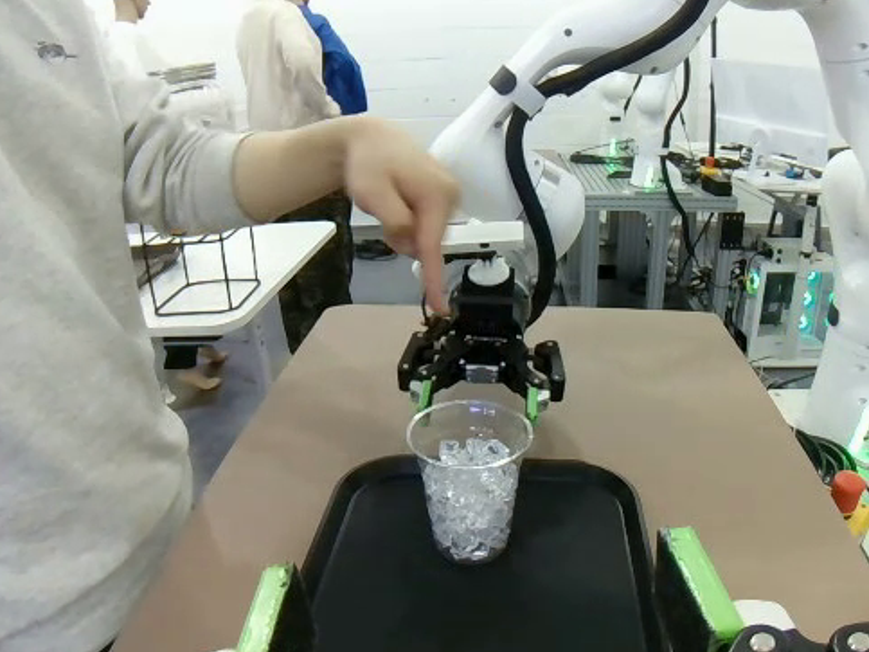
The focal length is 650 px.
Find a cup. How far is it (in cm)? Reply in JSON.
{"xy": [470, 481], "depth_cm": 44.9}
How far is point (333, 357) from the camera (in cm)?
81.3
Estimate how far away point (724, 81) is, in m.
2.372
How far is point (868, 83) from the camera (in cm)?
56.1
